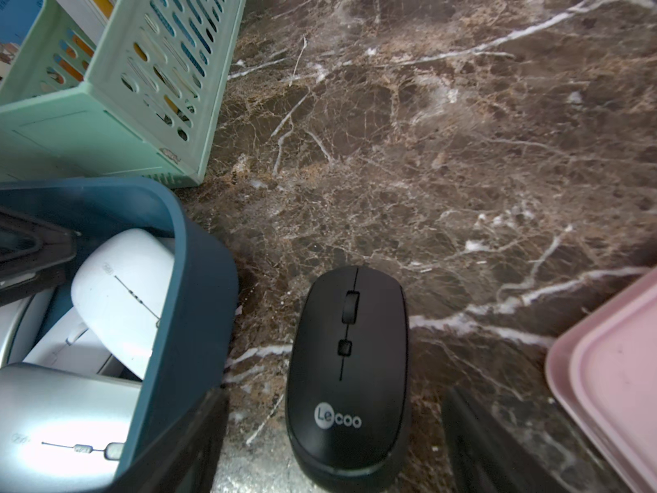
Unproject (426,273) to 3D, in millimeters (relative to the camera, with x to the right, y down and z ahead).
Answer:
(56, 14, 156)

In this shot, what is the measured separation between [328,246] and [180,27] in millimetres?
197

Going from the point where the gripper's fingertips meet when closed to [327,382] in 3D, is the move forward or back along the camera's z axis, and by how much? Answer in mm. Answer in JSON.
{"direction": "forward", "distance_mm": 28}

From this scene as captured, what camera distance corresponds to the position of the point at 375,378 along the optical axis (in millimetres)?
120

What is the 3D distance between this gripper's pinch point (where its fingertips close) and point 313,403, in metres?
0.03

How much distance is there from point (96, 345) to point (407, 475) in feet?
0.63

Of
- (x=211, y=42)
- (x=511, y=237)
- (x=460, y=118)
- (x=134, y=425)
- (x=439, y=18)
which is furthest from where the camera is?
(x=211, y=42)

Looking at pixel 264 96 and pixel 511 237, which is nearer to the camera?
pixel 511 237

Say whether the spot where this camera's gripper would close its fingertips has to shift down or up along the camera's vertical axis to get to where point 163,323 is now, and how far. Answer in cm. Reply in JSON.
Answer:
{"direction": "up", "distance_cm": 2.1}

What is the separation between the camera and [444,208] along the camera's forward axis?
6.48 inches

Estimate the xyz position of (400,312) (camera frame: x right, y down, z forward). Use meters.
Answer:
(0.035, 0.030, 0.134)

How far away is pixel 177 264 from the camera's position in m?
0.12

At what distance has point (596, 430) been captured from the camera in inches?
4.12

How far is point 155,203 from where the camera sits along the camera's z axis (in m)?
0.15

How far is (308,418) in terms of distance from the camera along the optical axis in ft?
0.40

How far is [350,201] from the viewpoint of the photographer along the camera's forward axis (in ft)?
0.60

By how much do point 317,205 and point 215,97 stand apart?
5.64 inches

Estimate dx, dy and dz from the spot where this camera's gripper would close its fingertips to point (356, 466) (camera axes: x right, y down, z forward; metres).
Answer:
(0.010, 0.032, 0.017)

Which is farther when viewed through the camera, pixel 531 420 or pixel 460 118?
pixel 460 118

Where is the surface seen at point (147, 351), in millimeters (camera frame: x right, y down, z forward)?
(-98, 53, 150)

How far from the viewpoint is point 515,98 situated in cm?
17.4

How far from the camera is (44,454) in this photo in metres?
0.14

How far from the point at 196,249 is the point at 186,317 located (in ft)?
0.10

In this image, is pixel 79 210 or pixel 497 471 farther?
pixel 79 210

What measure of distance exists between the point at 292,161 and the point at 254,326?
0.371ft

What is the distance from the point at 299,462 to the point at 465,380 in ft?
0.28

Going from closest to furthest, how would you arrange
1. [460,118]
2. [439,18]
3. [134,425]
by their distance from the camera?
1. [134,425]
2. [460,118]
3. [439,18]
